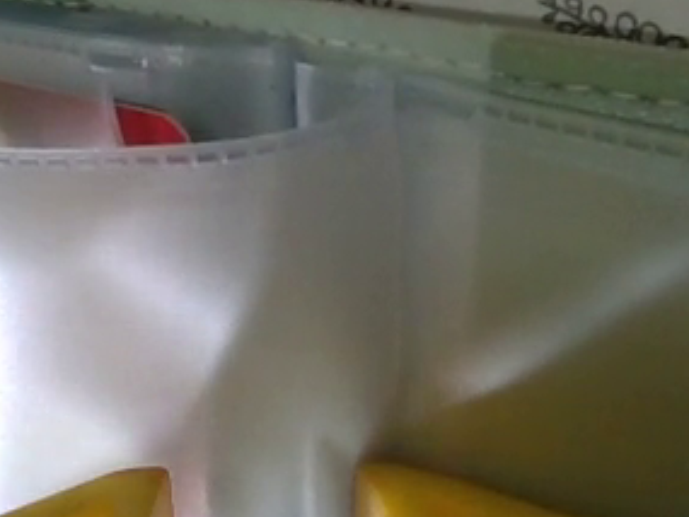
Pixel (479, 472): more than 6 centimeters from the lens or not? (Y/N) Y
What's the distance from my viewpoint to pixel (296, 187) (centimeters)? around 7.8 centimeters
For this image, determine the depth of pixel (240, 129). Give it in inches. around 3.2 inches
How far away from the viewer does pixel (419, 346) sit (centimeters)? around 8.8 centimeters
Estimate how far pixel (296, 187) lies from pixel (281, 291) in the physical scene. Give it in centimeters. around 1.0 centimeters
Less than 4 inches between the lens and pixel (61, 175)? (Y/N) Y
